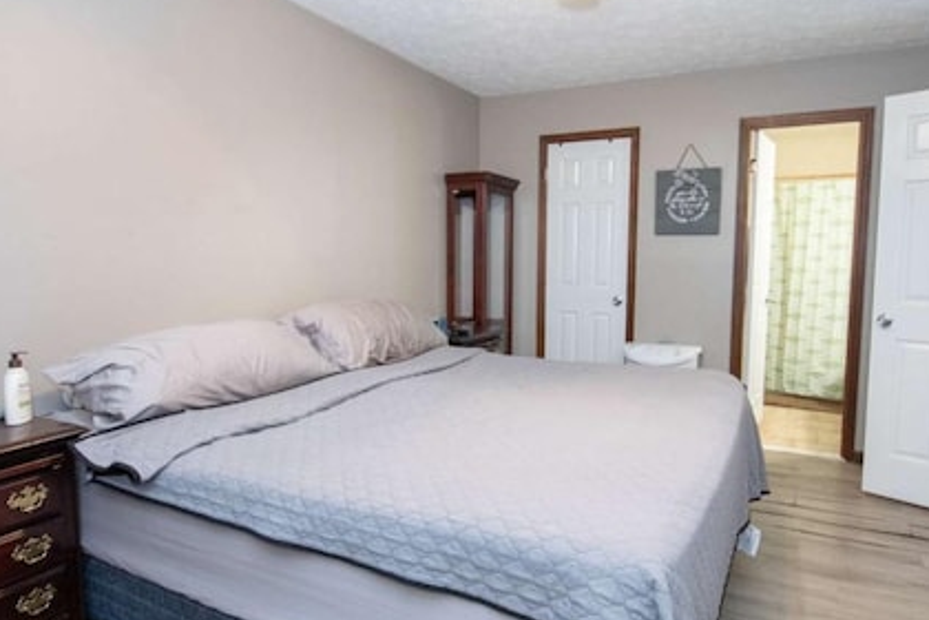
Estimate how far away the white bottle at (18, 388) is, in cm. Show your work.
Endpoints: (15, 350), (19, 426)
Real span ~ 21.8 cm
Span in the image = sqrt((19 - 15)**2 + (426 - 350)**2) = 76 px
Focal length ~ 610 px
Distance = focal length * real span / span in the image = 610 * 21.8 / 76 = 175.0 cm
